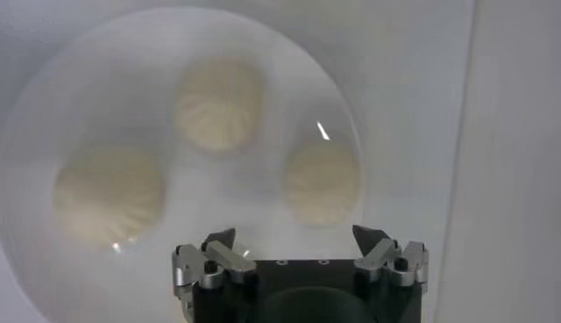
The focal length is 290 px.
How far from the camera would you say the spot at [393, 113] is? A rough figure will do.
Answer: 34 cm.
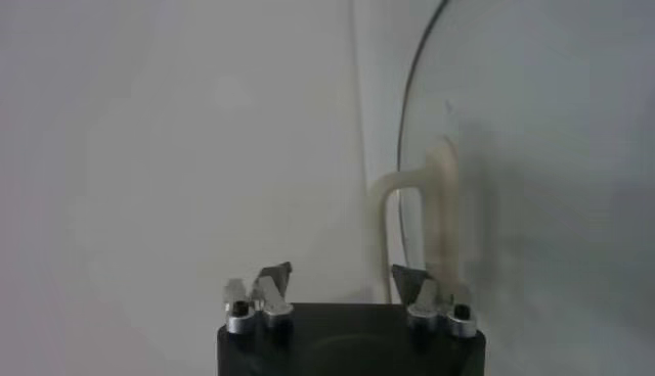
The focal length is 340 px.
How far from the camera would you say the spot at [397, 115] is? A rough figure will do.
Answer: 33 cm.
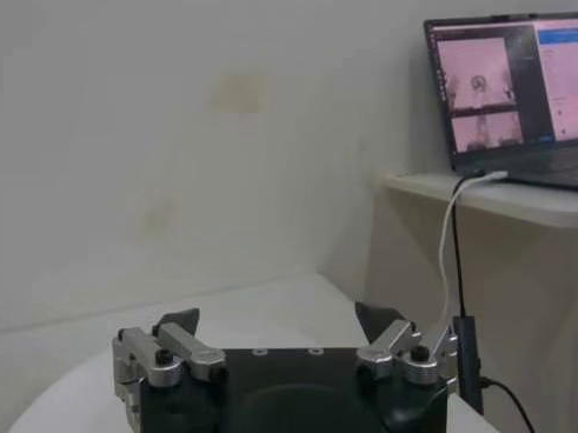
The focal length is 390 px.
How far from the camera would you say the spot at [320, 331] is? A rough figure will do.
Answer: 53 cm.
